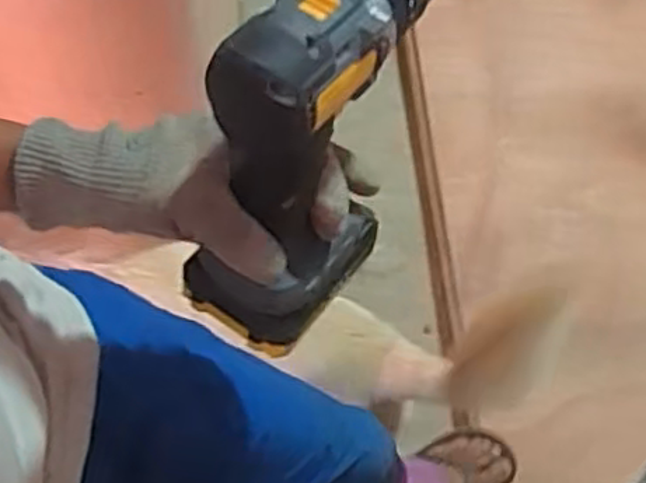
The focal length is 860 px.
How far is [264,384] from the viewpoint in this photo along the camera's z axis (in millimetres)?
722

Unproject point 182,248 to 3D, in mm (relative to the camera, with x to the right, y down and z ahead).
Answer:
(-161, 7, 1007)

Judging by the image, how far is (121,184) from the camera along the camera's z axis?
0.432 m

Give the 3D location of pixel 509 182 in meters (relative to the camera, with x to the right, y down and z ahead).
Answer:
(0.329, -0.104, 1.489)

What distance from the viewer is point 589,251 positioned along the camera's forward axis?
1410 mm

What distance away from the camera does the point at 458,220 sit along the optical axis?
4.825ft

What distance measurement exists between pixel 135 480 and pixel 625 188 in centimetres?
110.7

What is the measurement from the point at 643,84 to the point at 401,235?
0.537 meters

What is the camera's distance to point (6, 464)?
453 mm

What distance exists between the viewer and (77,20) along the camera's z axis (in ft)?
2.461

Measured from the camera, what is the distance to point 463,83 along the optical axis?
1570 mm

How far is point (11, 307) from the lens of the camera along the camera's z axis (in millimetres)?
538

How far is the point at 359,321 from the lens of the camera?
3.111 feet

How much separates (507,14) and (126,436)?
127.2 centimetres

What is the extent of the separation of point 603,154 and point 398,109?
1.233 ft

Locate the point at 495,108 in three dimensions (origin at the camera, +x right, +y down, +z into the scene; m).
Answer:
(0.317, -0.245, 1.551)

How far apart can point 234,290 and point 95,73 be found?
1.356 ft
